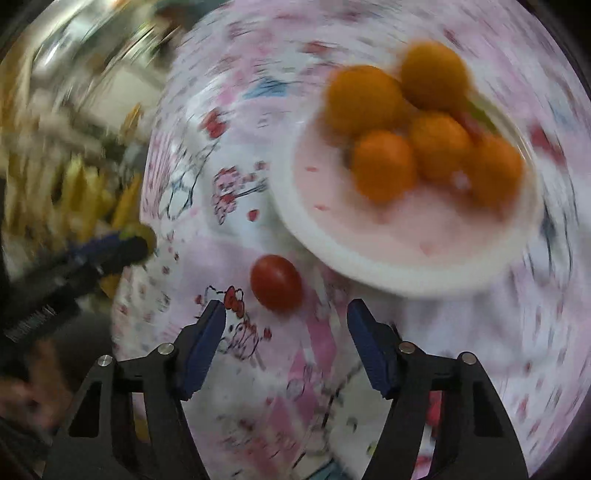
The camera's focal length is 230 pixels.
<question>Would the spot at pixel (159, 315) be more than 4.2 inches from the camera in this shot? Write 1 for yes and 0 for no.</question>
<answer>1</answer>
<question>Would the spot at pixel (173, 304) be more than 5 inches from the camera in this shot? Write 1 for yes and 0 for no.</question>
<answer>1</answer>
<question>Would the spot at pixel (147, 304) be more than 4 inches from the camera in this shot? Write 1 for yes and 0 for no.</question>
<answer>1</answer>
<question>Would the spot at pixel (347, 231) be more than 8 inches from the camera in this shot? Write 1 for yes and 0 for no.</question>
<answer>0</answer>
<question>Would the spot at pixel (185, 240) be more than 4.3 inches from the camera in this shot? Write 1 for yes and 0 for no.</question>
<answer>1</answer>
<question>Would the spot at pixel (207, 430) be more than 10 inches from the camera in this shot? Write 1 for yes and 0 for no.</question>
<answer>0</answer>
